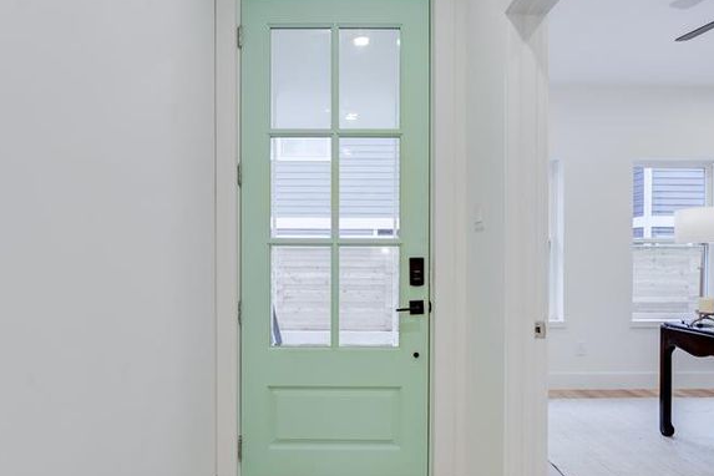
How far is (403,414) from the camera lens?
2.42 metres

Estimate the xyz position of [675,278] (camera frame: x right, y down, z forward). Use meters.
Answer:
(2.91, 0.38, 5.00)

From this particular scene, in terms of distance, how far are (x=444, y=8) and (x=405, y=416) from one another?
1.85 meters

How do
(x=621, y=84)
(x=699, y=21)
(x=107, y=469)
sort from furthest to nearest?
(x=621, y=84), (x=699, y=21), (x=107, y=469)

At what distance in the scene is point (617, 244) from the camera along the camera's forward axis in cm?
476

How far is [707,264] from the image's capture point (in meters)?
4.99

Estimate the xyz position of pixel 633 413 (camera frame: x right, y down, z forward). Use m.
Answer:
(2.06, 1.31, 4.02)

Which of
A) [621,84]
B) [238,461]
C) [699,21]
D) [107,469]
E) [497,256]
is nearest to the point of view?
[107,469]

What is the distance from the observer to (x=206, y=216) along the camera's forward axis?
2.19 metres

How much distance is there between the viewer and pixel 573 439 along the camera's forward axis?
3401 mm

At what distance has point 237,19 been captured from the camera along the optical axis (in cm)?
243

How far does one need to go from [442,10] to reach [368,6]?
13.4 inches

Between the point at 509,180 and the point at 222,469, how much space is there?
67.7 inches

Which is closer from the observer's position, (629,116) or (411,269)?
(411,269)

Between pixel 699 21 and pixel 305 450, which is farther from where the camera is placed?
pixel 699 21

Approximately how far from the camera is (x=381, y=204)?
2.47m

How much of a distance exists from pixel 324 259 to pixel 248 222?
389mm

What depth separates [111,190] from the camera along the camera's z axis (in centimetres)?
126

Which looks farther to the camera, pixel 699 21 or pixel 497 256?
pixel 699 21

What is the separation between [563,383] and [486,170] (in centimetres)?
333

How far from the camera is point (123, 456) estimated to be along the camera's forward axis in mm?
1289

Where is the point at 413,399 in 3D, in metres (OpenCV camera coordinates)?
(0.25, 0.74, 2.42)

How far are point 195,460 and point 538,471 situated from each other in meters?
1.24
